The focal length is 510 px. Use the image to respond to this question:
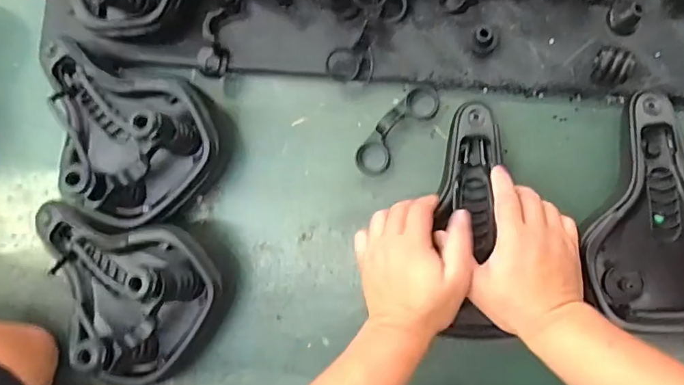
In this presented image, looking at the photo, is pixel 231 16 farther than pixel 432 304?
Yes

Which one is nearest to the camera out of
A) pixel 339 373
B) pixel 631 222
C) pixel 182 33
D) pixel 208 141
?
pixel 339 373

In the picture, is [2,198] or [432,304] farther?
[2,198]

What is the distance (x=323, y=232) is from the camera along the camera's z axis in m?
0.62

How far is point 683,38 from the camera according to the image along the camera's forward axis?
20.36 inches

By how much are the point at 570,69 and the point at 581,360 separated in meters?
0.32

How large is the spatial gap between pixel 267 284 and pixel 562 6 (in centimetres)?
47.7

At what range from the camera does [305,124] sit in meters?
0.63

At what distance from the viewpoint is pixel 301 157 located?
2.072 feet

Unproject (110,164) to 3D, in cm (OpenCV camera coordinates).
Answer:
(-26.5, -3.3, 62.4)

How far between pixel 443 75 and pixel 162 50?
34.1 centimetres

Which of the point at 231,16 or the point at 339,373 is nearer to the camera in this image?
the point at 339,373

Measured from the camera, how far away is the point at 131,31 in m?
0.60

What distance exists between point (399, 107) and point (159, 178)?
11.28 inches

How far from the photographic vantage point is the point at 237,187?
646mm

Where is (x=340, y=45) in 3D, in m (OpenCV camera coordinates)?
(0.000, -0.175, 0.602)

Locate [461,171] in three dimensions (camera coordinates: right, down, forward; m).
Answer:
(0.132, -0.022, 0.545)

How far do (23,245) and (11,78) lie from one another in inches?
8.85

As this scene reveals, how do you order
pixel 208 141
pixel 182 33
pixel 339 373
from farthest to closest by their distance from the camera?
pixel 182 33
pixel 208 141
pixel 339 373

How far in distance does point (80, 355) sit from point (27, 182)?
27.3 cm

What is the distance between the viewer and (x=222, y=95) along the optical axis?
64.1 cm

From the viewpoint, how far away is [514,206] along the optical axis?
1.524ft

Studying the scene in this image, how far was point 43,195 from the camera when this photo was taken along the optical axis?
2.339 ft
